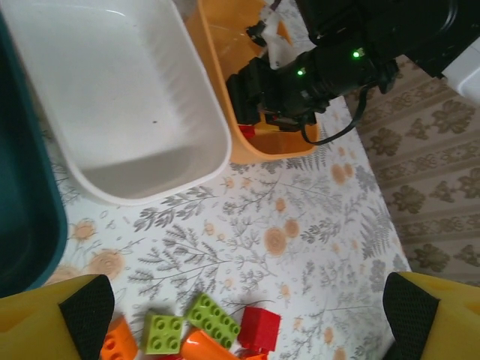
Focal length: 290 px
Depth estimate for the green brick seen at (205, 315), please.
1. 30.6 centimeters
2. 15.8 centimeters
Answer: 1. 30.6 centimeters
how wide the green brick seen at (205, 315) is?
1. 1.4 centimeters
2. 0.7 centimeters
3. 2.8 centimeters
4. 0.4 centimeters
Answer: 3. 2.8 centimeters
